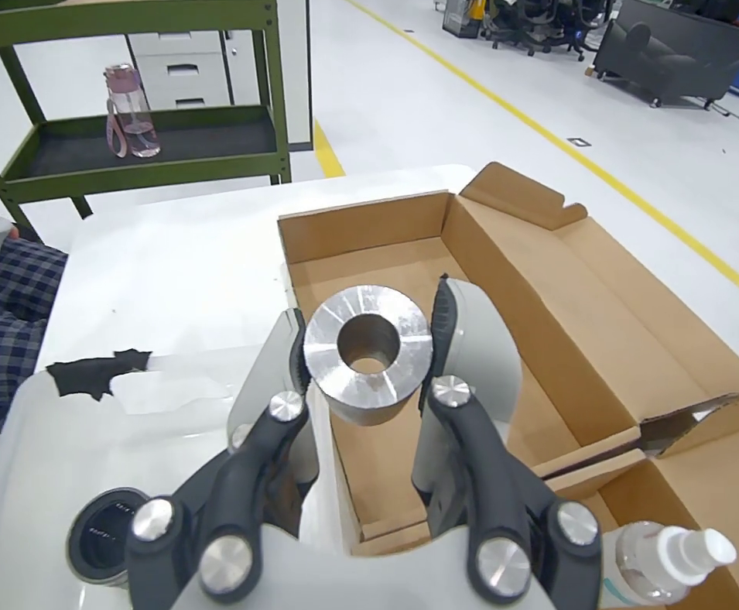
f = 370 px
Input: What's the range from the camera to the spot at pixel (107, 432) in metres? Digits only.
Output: 0.299
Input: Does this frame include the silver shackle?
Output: no
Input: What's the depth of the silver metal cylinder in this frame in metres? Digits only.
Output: 0.109
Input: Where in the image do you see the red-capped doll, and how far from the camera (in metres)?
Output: no red-capped doll in this image
